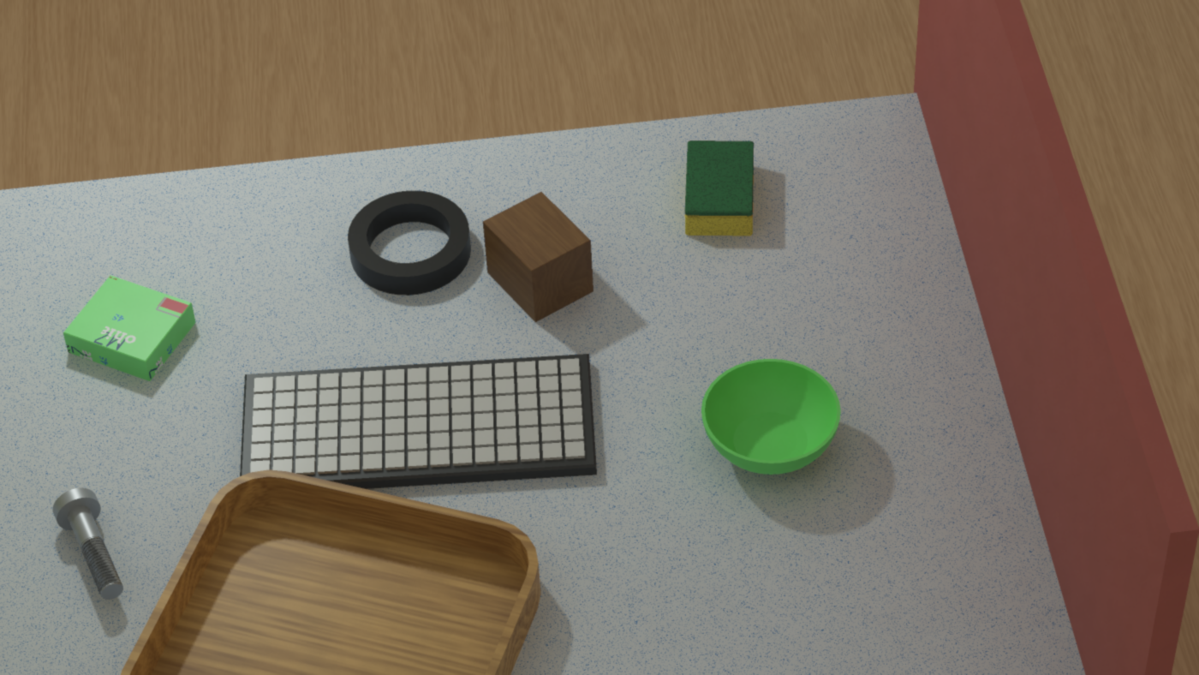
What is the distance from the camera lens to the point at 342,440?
2381 mm

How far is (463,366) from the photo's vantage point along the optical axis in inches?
95.84

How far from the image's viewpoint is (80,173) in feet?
11.533

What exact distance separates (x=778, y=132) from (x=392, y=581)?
62.7cm

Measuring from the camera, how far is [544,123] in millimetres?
3548

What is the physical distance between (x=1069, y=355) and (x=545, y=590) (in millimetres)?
469

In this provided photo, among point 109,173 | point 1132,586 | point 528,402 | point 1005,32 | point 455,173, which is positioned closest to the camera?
point 1132,586

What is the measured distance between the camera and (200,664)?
224.4cm

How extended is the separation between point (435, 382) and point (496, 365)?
0.055 meters

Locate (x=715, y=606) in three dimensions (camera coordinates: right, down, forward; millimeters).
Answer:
(94, 217, 2269)

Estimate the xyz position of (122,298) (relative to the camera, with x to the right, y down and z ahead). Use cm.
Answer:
(-42.4, -3.5, 249.1)

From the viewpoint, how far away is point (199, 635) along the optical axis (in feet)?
7.427

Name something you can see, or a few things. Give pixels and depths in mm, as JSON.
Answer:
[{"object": "sponge", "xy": [719, 188], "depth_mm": 2552}, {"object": "bolt", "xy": [81, 521], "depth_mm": 2316}]

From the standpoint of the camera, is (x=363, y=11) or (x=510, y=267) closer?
(x=510, y=267)

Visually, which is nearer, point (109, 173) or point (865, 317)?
point (865, 317)

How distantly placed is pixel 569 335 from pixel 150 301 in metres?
0.374

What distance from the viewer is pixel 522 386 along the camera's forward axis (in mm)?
2416

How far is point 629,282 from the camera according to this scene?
2520 millimetres
